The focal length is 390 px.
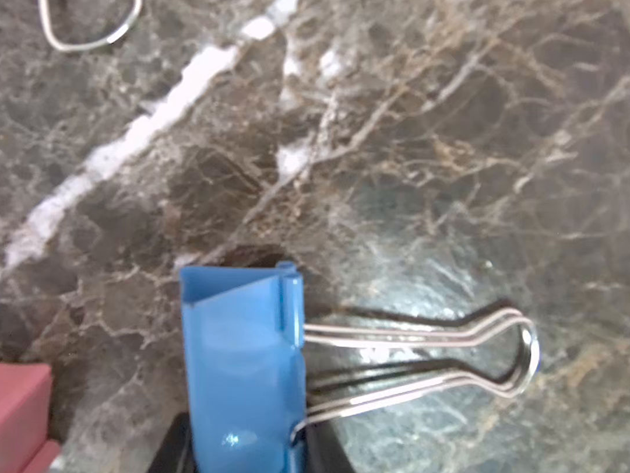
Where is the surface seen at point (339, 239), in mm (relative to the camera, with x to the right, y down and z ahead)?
(5, 1, 89)

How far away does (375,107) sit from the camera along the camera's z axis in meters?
0.083

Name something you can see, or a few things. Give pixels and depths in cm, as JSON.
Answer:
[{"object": "blue binder clip", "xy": [245, 367], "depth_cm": 7.6}]

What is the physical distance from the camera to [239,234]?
85 millimetres

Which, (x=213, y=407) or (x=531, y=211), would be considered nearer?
(x=213, y=407)

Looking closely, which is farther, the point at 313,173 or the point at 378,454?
the point at 378,454

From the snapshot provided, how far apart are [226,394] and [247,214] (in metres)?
0.034

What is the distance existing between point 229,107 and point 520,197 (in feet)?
0.214

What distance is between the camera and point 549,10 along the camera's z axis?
0.083 meters

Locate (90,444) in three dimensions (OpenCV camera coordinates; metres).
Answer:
(-0.056, 0.049, 0.093)

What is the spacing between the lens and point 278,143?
8.1cm

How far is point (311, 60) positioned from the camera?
7.8 centimetres

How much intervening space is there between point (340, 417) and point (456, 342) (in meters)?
0.032

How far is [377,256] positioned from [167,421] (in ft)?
0.207

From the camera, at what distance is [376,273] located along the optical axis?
92mm

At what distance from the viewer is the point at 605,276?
0.101 meters

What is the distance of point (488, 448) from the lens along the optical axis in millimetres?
109
